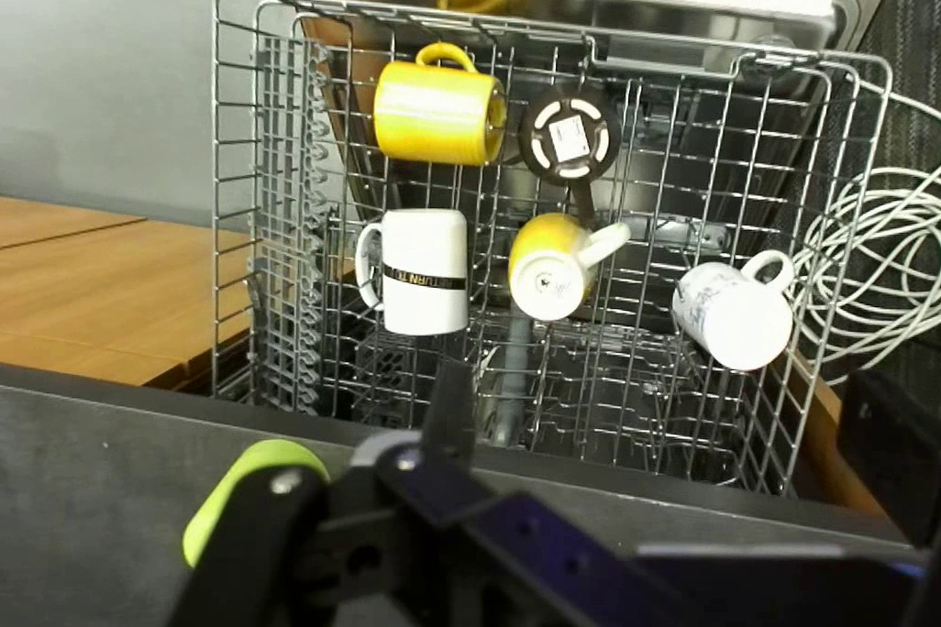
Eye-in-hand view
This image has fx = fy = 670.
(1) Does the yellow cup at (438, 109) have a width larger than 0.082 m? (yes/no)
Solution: Yes.
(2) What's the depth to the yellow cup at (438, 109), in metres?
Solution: 0.595 m.
